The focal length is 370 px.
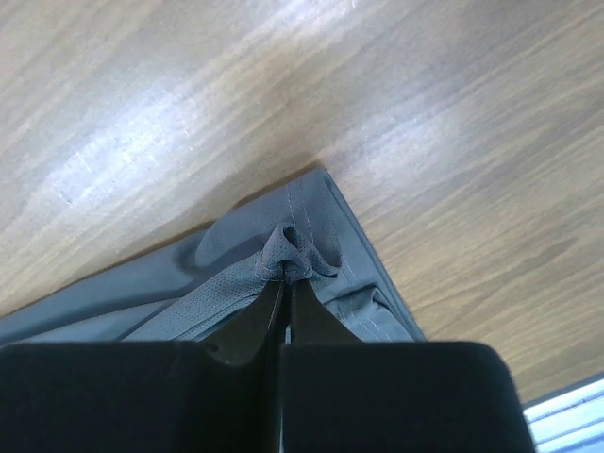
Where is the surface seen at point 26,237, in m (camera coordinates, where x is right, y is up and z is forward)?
(-0.163, -0.005, 0.215)

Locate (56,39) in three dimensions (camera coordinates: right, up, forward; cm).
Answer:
(-11.7, 8.9, 17.2)

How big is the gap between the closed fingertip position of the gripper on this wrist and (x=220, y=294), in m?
0.067

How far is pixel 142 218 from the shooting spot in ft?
0.693

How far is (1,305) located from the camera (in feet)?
0.770

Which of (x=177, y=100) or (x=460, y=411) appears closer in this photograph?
(x=460, y=411)

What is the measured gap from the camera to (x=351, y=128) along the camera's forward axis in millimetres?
192

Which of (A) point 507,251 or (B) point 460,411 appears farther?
(A) point 507,251

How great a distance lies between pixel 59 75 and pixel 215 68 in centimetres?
7.6

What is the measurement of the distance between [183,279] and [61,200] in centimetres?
8.0

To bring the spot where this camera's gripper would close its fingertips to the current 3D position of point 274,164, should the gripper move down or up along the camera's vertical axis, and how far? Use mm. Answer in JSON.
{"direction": "up", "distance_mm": 54}

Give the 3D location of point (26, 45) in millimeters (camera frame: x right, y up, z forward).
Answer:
(-131, 86, 173)

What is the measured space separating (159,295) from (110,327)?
0.150 ft

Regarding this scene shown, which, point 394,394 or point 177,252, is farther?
point 177,252

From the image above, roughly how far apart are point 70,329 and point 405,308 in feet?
0.717

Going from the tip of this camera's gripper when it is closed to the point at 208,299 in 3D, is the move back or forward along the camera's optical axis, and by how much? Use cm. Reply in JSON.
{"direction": "forward", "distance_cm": 5.6}

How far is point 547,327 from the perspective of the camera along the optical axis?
0.250 metres

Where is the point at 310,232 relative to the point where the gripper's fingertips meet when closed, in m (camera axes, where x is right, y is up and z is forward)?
(0.009, 0.017, 0.044)

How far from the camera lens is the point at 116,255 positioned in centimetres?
22.1

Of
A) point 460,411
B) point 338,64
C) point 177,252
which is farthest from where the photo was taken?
point 177,252

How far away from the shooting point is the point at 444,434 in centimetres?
2.9

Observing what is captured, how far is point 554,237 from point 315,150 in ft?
0.504

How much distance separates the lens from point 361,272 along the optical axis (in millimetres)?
223

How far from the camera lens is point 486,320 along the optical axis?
247mm

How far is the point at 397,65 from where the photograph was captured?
179 millimetres

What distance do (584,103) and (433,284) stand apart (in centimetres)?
12.6

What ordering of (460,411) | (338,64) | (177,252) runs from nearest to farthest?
1. (460,411)
2. (338,64)
3. (177,252)
